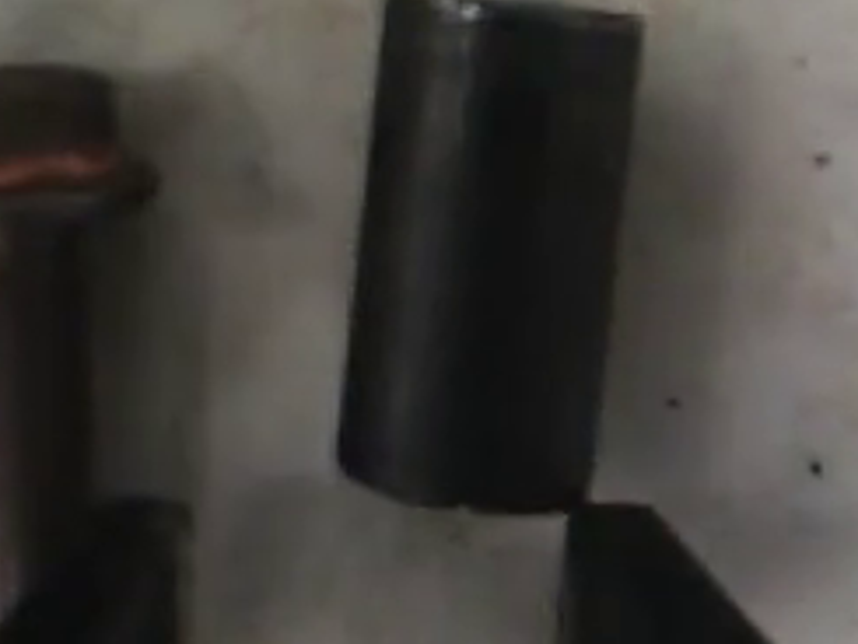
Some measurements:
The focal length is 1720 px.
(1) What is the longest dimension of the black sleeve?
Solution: 0.033 m
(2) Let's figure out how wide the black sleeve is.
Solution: 0.017 m
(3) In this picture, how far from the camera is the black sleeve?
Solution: 0.112 m
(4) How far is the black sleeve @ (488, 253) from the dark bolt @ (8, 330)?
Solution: 0.035 m
